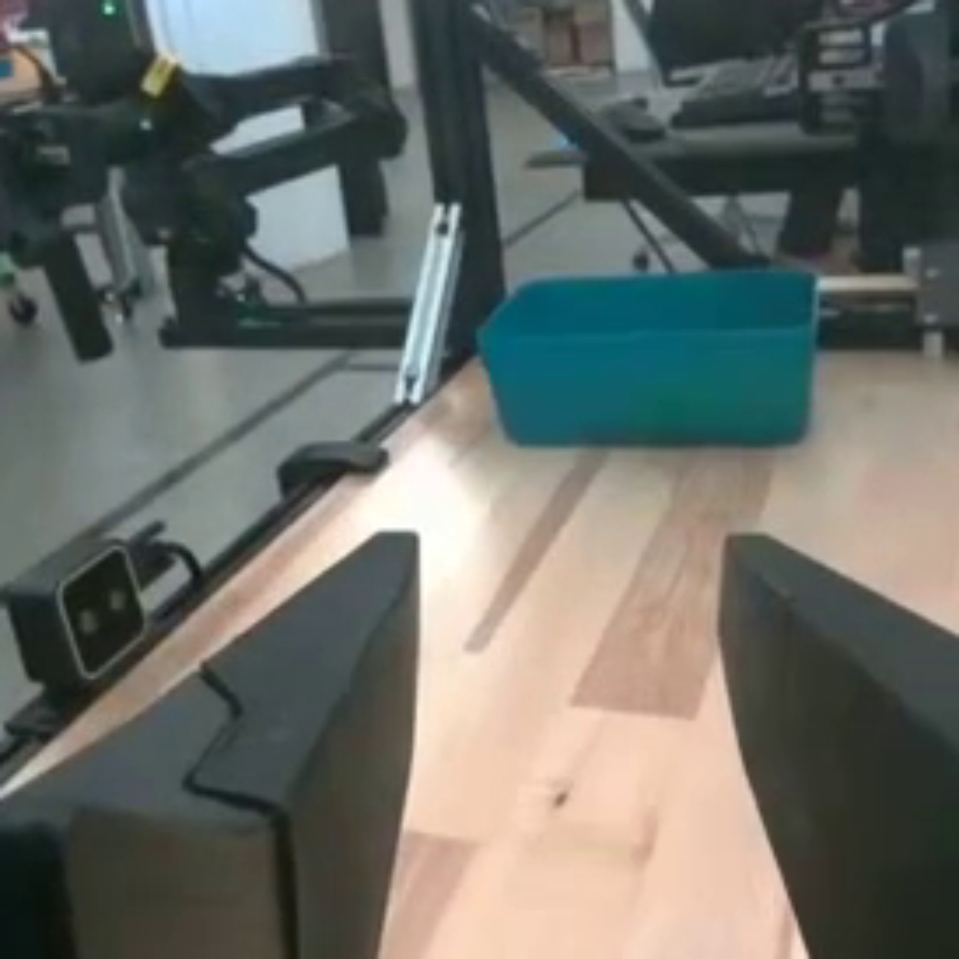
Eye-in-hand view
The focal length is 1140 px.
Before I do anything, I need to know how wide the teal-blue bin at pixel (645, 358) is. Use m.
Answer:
Close to 0.175 meters.
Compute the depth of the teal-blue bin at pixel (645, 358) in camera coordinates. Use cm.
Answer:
Depth: 60.6 centimeters.
